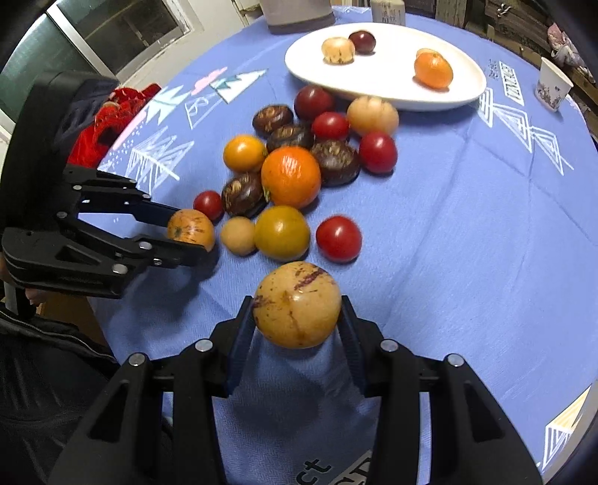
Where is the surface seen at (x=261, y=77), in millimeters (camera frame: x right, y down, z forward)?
(-49, -249, 270)

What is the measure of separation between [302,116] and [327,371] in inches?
8.36

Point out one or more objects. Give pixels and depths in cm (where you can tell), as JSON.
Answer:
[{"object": "tan speckled melon", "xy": [297, 303], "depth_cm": 9.6}, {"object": "paper cup", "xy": [552, 88]}]

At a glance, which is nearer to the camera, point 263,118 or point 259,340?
point 259,340

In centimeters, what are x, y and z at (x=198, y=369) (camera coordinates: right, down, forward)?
(-3.1, 3.9, 6.1)

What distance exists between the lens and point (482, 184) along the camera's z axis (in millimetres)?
144

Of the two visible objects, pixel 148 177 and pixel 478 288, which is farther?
pixel 148 177

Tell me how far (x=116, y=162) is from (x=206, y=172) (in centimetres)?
26.3

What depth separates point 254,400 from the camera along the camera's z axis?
135 millimetres

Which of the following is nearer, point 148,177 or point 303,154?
point 303,154

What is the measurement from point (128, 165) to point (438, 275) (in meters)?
0.434

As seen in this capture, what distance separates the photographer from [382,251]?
152 millimetres

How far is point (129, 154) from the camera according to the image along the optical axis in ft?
0.991

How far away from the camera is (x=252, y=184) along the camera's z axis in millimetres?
174

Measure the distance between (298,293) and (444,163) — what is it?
17.0 centimetres

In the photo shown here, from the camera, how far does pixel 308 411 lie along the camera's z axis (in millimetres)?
125

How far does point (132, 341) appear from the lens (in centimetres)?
17.5

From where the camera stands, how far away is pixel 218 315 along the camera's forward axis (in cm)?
16.5
